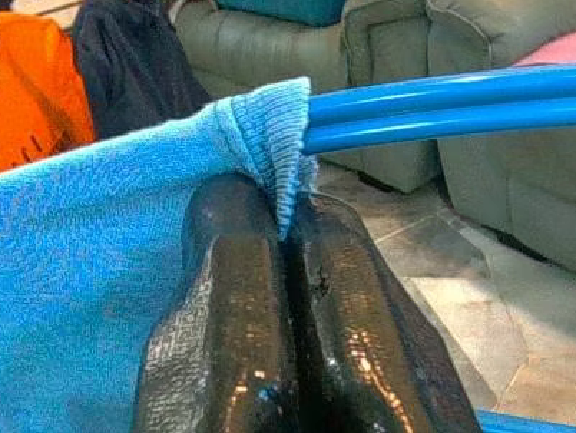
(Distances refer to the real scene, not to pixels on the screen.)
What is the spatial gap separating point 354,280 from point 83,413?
90 mm

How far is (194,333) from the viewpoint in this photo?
0.061 meters

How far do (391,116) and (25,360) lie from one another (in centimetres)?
9.5

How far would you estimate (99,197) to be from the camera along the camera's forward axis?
106 millimetres

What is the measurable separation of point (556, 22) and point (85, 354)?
1109 mm

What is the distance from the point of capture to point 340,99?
0.092m

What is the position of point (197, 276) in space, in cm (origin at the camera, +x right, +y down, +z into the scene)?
(-1.1, 0.7, 6.9)

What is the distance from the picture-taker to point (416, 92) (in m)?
0.090

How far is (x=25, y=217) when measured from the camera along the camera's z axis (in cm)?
10.9

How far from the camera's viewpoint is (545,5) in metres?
1.020

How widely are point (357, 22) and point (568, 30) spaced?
406mm

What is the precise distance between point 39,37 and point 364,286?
759mm

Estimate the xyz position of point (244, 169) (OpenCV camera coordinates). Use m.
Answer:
(-0.008, -0.008, 0.096)

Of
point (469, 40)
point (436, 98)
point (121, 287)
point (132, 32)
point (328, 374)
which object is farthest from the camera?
point (469, 40)

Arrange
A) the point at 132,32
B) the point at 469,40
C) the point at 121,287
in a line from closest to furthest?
the point at 121,287, the point at 132,32, the point at 469,40

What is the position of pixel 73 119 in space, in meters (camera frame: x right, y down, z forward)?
(-0.291, -0.131, 0.747)

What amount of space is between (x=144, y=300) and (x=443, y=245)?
1.234 meters

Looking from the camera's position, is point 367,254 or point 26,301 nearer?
point 367,254

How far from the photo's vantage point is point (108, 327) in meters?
0.119

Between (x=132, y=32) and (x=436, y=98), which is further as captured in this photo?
(x=132, y=32)

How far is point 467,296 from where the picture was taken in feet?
3.812

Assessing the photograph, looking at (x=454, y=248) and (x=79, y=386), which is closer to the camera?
(x=79, y=386)

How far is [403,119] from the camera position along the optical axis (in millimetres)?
92
